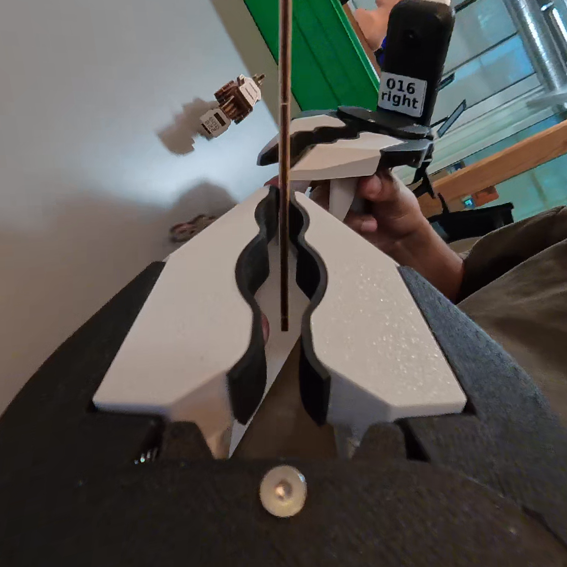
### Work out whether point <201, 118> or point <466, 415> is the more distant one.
point <201, 118>

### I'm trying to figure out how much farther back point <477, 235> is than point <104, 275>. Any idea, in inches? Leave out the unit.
75.5

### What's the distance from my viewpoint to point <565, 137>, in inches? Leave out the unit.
93.5

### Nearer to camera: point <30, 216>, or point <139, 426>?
point <139, 426>

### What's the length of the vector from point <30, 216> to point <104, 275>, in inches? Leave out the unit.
1.3

